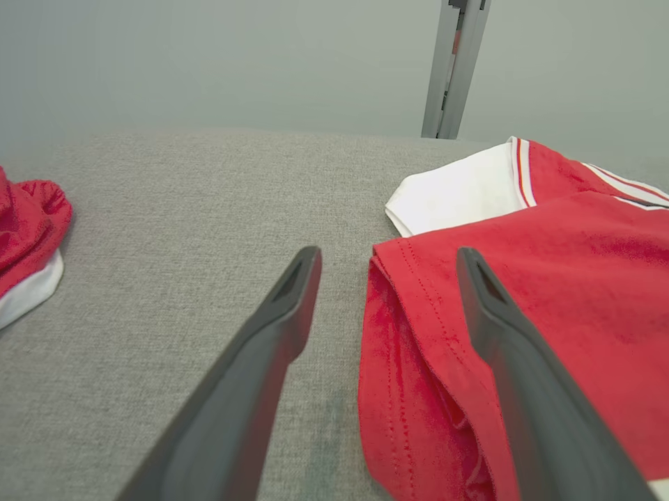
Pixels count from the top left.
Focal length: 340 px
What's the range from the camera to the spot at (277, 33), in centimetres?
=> 53.7 cm
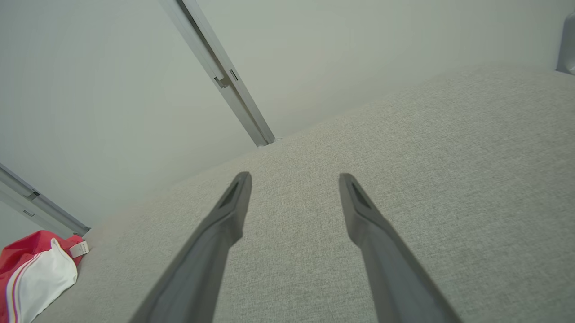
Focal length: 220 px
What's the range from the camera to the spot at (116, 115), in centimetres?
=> 72.5 cm
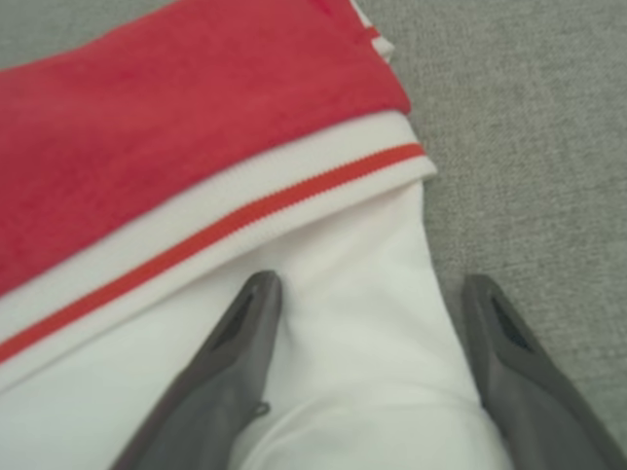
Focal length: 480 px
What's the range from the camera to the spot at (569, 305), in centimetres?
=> 8.5 cm
